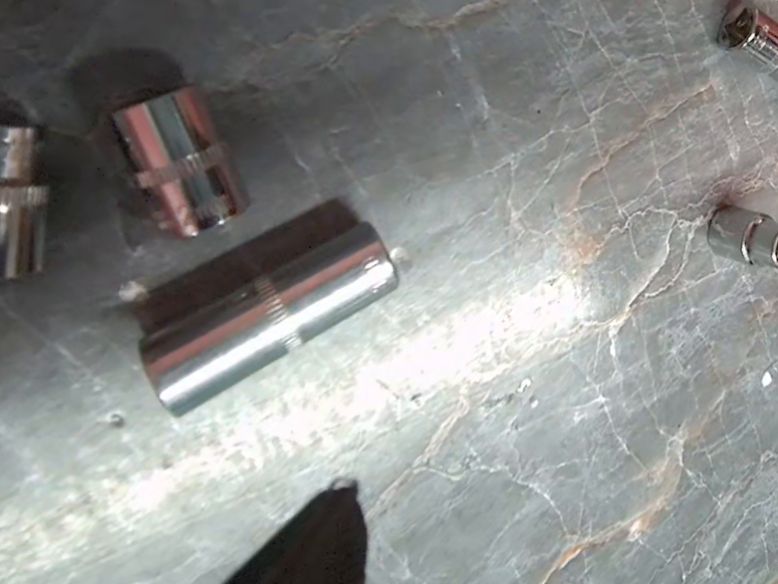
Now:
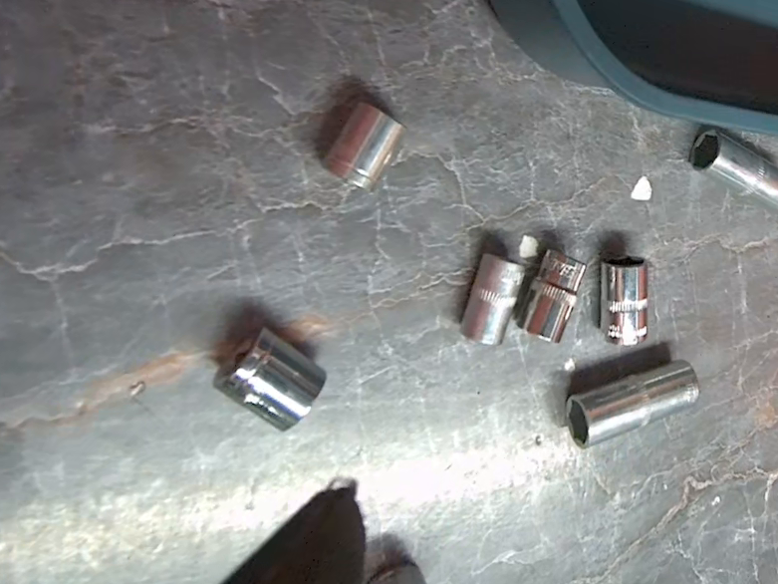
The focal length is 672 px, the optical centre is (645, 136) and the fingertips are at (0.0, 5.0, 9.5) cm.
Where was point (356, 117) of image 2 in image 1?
out of view
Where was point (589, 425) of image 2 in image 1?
[164, 380]
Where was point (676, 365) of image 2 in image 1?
[349, 234]
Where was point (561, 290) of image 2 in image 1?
out of view
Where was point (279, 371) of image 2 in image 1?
out of view
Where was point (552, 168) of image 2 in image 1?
out of view
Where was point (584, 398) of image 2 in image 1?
[161, 337]
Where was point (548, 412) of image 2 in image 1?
[118, 373]
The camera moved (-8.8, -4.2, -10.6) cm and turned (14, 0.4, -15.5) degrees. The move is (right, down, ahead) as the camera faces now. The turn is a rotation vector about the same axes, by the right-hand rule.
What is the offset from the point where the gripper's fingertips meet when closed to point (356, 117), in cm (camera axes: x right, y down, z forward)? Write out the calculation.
Same point in image 1: out of view, so can't triangulate
Depth ≈ 18.2 cm
Right of the camera = (x − centre x) × depth / focal length = (356 − 645) × 18.2 / 672 = -7.8 cm
Down from the camera = (y − centre y) × depth / focal length = (117 − 136) × 18.2 / 672 = -0.5 cm
Offset = (right, down, depth) − fingertips = (-7.8, -0.5, 18.2) − (0.0, 5.0, 9.5) = (-7.8, -5.5, 8.7) cm
Between the fingers? no
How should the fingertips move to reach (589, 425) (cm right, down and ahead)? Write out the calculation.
Same point in image 1: (164, 380)
Lens distortion: small
Corrected for the turn = (164, 380) rotated by (-14, -0.4, 15.5) degrees = (30, 425)
Shift in x = 30 − 589 = -559 px
Pixels from centre = 30 − 645 = -615 px
Depth = (focal length × move right − pixels from centre × move ahead) / shift = (672 × (-8.8) − (-615) × (-10.6)) / (-559) = (-5913.6 − 6519) / (-559) = -12432.6 / (-559) = 22.2 cm
Right of the camera ≈ -1.9 cm
Down from the camera ≈ 8.9 cm
Offset = (right, down, depth) − fingertips = (-1.9, 8.9, 22.2) − (0.0, 5.0, 9.5) = (-1.9, 3.9, 12.7) cm
Between the fingers? no
